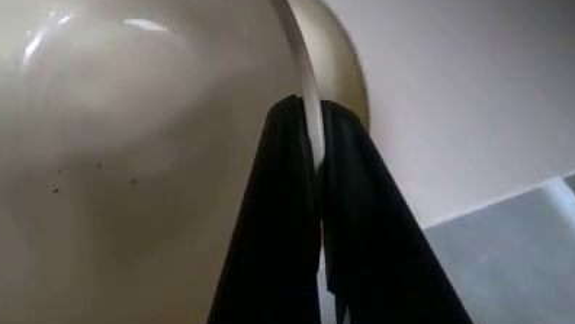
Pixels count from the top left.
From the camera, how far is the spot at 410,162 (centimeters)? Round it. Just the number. 21
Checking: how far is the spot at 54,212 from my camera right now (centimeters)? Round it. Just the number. 18
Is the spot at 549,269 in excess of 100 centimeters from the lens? no
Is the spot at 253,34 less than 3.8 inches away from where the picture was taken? no
